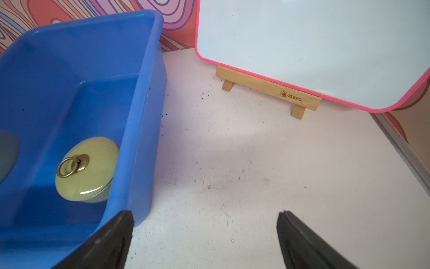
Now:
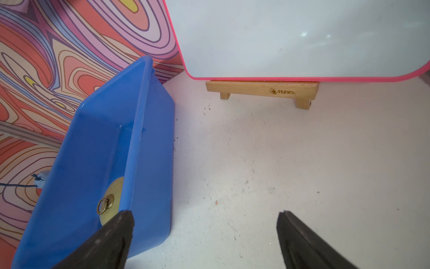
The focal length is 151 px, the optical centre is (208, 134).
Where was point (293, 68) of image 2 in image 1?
[305, 80]
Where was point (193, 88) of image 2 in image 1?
[190, 70]
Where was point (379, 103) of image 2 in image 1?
[348, 128]
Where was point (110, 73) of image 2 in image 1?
[85, 11]
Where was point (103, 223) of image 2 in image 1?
[62, 191]
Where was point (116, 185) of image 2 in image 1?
[94, 145]
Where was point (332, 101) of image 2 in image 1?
[318, 118]
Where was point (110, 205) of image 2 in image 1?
[82, 168]
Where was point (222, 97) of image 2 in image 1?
[223, 88]
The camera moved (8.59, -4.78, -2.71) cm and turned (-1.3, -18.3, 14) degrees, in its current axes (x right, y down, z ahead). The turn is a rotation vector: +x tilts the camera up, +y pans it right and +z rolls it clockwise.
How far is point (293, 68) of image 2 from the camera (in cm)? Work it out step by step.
Same point in image 1: (305, 80)
Lens distortion: small, but non-square pixels can throw off triangulation
Depth ≈ 21.9 cm
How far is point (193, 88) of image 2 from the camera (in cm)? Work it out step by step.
Same point in image 1: (190, 70)
Lens distortion: small, but non-square pixels can throw off triangulation
Depth ≈ 43.0 cm
